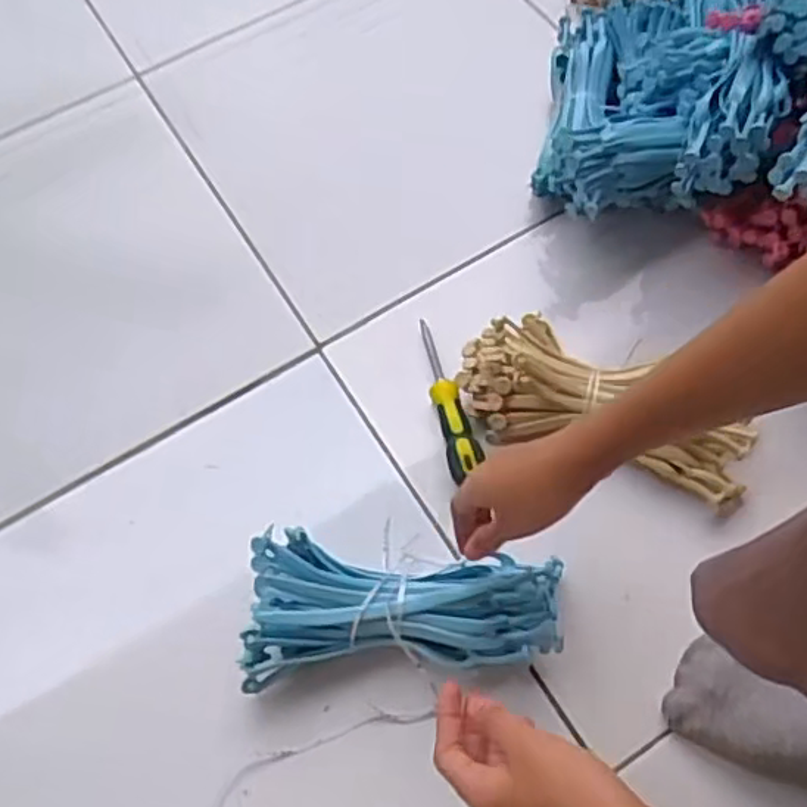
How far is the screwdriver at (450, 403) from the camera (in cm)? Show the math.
Edges: (422, 318), (464, 480)
Actual span parallel to the image plane ~ 13.7 cm
Span in the image = sqrt((464 - 422)**2 + (480 - 318)**2) = 167 px
Focal length ~ 820 px
Distance = focal length * actual span / span in the image = 820 * 13.7 / 167 = 67.3 cm
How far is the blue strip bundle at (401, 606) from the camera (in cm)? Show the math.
Edges: (240, 635), (562, 635)
Actual span parallel to the image plane ~ 22.4 cm
Span in the image = 562 - 240 = 322 px
Distance = focal length * actual span / span in the image = 820 * 22.4 / 322 = 57.0 cm
